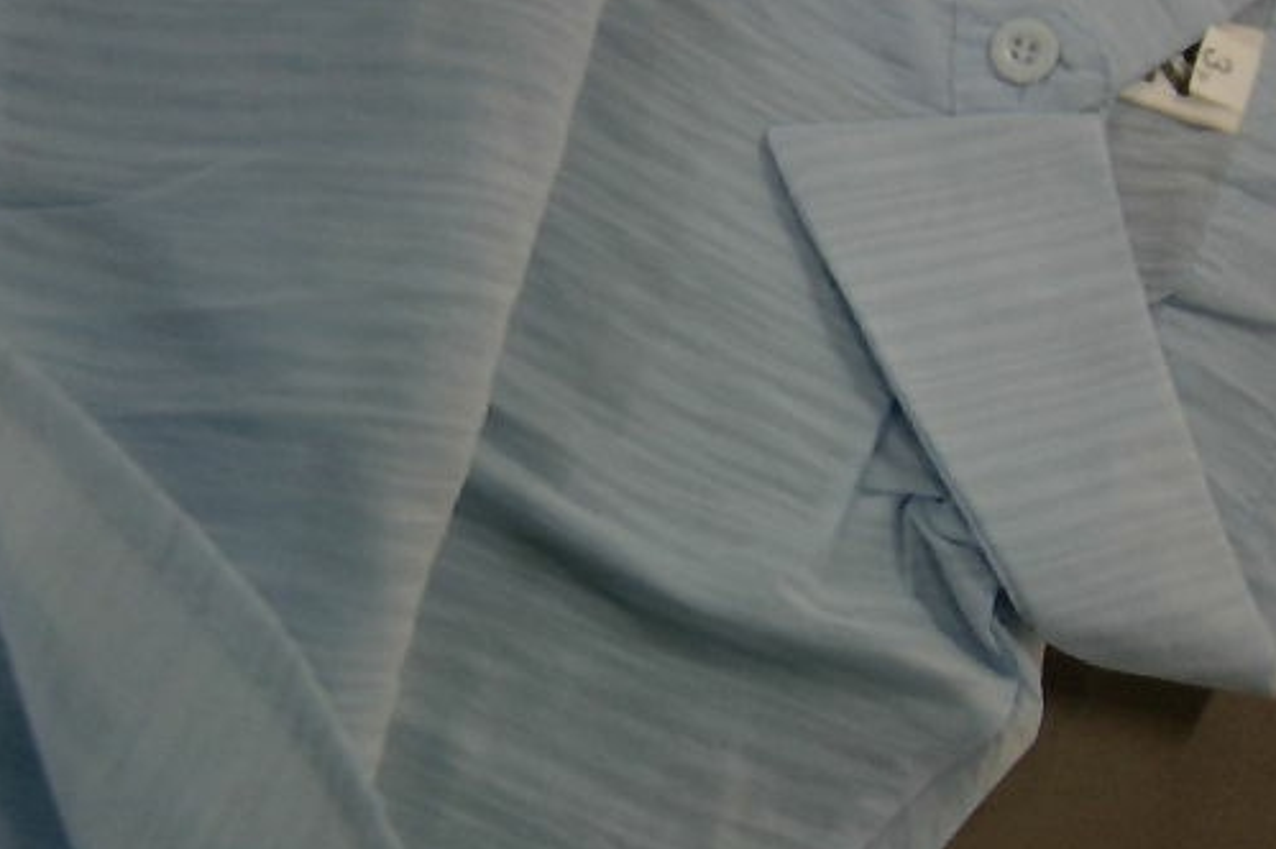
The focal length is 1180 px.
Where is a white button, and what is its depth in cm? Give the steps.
Location: (1024, 49)
Edge pixels: (990, 51), (1057, 51)
Size in the image = 1057 - 990 = 67 px
Real size ~ 1.3 cm
Depth = focal length * real size / size in the image = 1180 * 1.3 / 67 = 22.9 cm
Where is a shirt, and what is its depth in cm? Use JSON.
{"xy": [494, 351], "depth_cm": 18.9}
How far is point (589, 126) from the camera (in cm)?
20.8
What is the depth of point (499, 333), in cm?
18.9
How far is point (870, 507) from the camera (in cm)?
19.9
